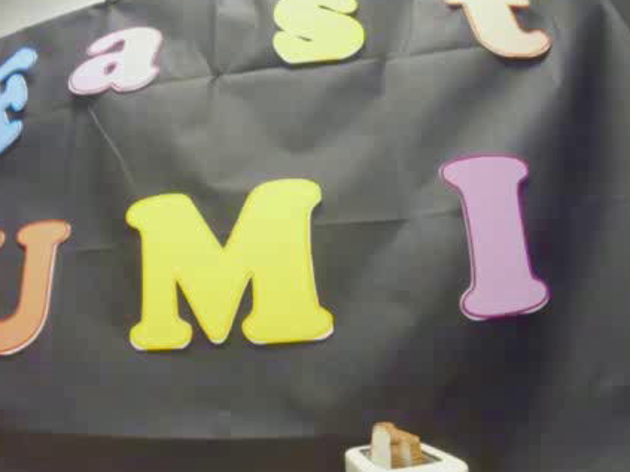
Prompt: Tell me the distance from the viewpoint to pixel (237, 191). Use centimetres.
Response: roughly 85.2 centimetres

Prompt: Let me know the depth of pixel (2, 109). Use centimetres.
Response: roughly 99.0 centimetres

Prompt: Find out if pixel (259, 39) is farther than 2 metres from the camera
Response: no

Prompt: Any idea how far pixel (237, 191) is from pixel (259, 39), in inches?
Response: roughly 15.9 inches

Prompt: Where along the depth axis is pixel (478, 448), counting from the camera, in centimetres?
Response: roughly 70.4 centimetres

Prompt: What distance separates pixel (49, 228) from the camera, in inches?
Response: roughly 33.7 inches

